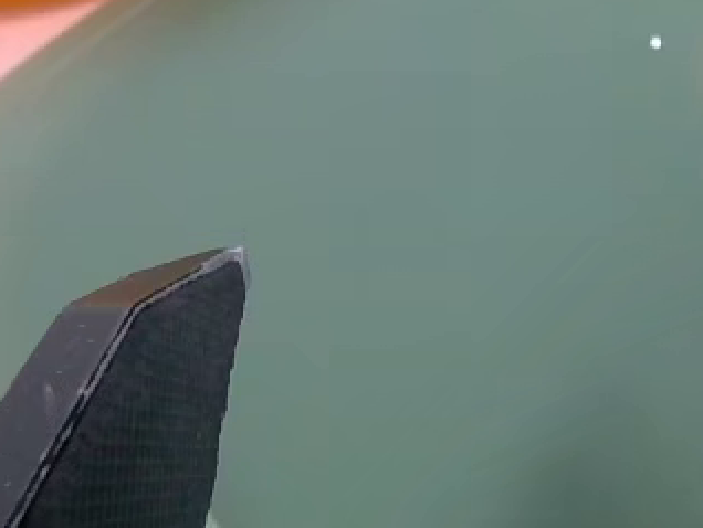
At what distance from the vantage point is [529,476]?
0.435 feet

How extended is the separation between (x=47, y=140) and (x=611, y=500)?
0.451ft

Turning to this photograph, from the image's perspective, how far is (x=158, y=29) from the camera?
21.4 centimetres

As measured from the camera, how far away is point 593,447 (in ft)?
0.438

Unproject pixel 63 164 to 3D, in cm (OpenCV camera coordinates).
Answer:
(-5.9, -2.1, 18.9)

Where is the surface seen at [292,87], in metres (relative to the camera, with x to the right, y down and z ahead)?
(-0.013, -0.039, 0.195)

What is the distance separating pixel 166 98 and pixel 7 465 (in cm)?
14.3

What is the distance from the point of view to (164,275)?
0.299ft

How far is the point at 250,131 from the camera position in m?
0.189

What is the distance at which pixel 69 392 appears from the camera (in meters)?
0.070

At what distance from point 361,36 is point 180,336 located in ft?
0.437

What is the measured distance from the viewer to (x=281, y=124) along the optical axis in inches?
7.44

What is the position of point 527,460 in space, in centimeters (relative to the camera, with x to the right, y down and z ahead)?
(2.7, 3.0, 13.4)

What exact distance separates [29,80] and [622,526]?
0.161m

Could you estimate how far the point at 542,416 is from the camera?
0.454 ft

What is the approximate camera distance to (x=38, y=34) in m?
0.220
